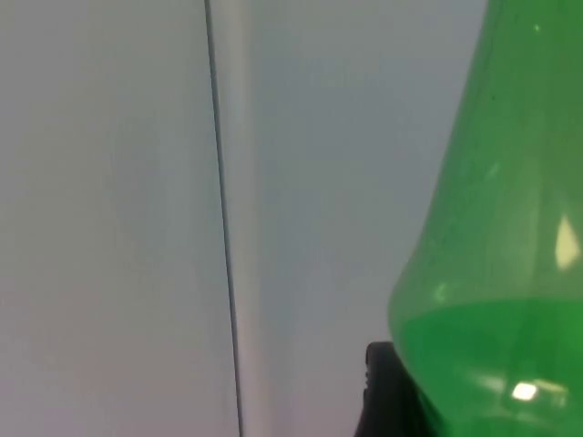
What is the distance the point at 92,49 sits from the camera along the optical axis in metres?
0.267

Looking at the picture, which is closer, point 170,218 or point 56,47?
point 56,47

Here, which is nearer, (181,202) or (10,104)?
(10,104)

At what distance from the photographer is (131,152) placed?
28.4 centimetres

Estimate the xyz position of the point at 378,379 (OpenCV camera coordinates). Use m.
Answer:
(0.015, 0.026, 0.098)

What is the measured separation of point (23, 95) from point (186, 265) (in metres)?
0.115

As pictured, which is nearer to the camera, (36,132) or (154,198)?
(36,132)

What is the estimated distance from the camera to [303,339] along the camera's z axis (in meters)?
0.328

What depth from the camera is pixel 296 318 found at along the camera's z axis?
1.061 ft

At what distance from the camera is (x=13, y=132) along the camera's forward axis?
0.253 metres

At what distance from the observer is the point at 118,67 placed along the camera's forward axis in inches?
10.84

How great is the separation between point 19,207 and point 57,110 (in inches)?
1.88

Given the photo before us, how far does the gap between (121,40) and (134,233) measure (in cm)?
9.5

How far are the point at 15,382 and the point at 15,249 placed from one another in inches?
2.46

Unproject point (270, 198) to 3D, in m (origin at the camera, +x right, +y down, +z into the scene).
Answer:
(-0.014, -0.017, 0.310)

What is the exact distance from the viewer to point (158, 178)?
294 millimetres

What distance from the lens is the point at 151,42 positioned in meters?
0.283

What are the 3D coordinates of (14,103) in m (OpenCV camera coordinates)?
(-0.125, -0.056, 0.252)

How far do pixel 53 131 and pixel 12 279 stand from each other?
0.233 ft

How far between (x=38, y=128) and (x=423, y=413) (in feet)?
0.757

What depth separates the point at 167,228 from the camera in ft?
0.981
